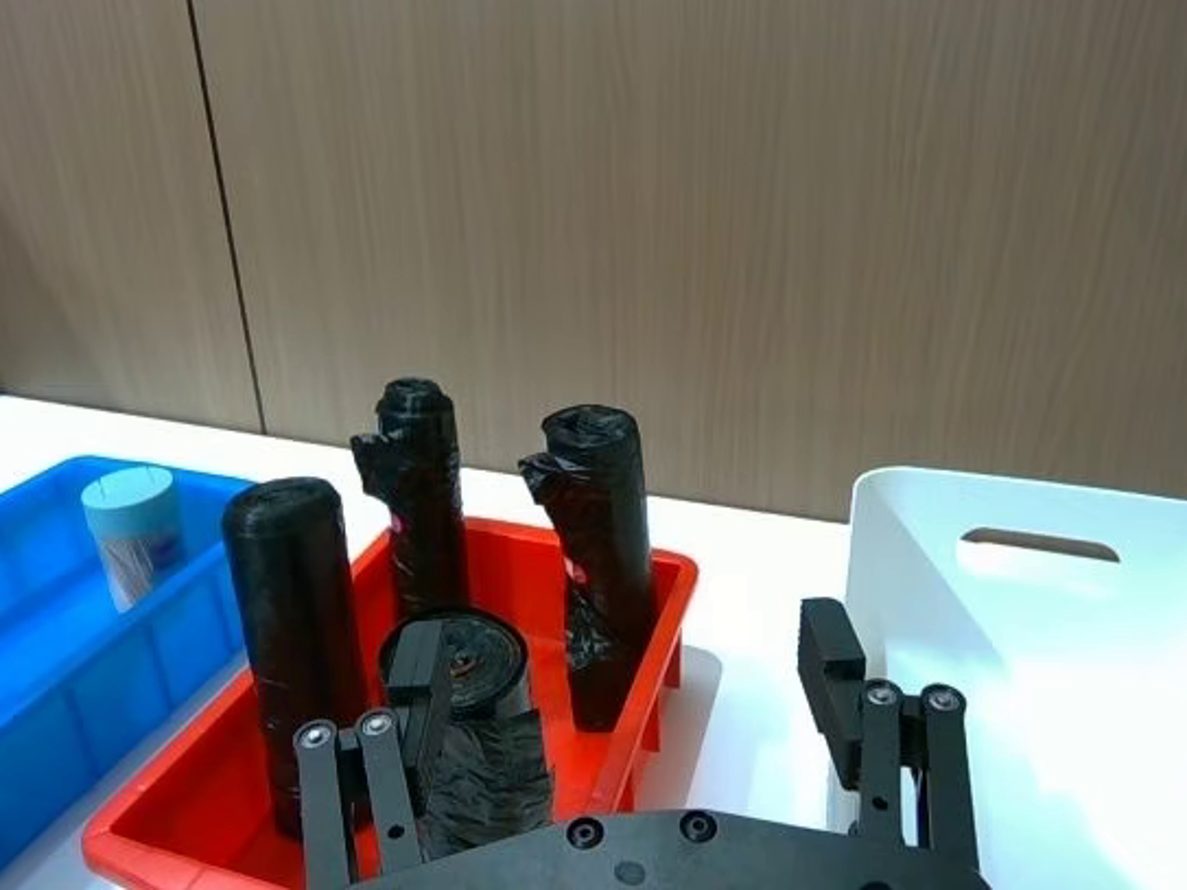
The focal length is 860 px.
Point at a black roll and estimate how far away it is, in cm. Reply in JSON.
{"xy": [285, 528], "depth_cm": 32.5}
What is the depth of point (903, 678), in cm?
47.1
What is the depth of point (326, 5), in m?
0.609
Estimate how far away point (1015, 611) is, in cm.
46.0
